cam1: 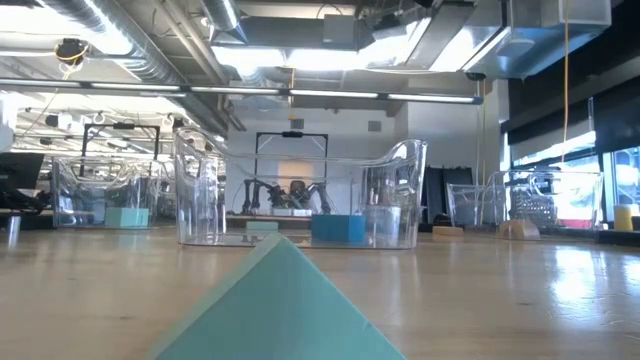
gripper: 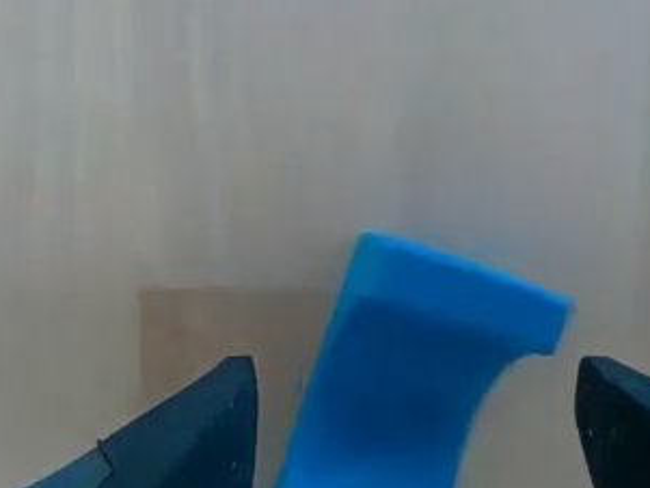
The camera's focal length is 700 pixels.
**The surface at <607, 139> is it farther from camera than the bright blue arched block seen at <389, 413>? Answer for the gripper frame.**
yes

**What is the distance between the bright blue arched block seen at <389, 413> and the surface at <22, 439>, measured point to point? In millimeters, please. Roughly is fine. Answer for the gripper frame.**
approximately 68 millimetres

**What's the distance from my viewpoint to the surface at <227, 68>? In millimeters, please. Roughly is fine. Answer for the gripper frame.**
approximately 128 millimetres

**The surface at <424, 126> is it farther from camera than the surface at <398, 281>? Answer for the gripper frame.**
yes

